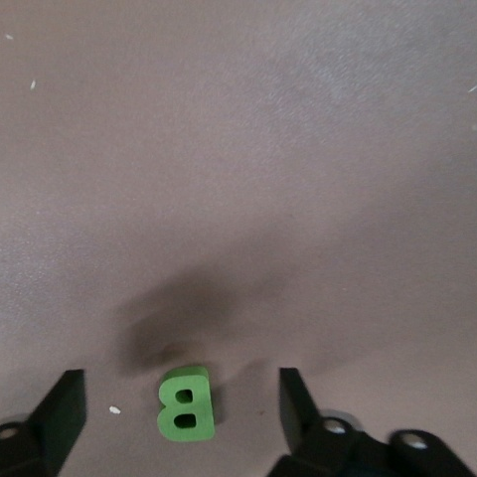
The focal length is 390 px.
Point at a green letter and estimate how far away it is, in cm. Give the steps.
Location: (186, 417)
Edges: (179, 367), (187, 440)
Span in the image = √((187 - 179)² + (440 - 367)²) = 73 px
Actual span ≈ 3.3 cm
Distance from the camera = focal length × actual span / span in the image = 390 × 3.3 / 73 = 17.6 cm
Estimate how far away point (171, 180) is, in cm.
16.1
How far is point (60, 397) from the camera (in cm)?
12.9
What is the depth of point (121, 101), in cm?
15.7
